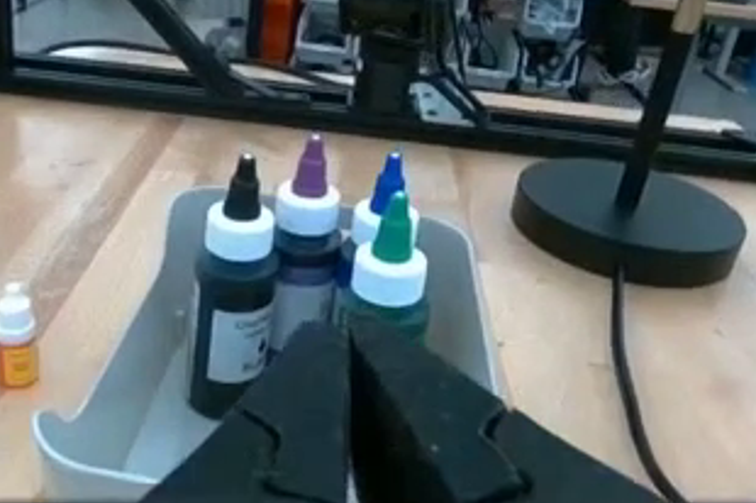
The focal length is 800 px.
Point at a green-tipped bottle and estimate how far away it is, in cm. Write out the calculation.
Position in the image: (391, 262)
Opposite edges: (355, 263), (426, 271)
Size in the image = sqrt((426 - 355)^2 + (271 - 263)^2) = 71 px
Actual size ≈ 2.6 cm
Depth = focal length * actual size / size in the image = 800 * 2.6 / 71 = 29.3 cm
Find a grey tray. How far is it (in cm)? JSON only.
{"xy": [135, 430], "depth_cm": 33.0}
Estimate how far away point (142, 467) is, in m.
0.320
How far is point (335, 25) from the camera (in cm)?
223.0
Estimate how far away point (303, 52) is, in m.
2.289
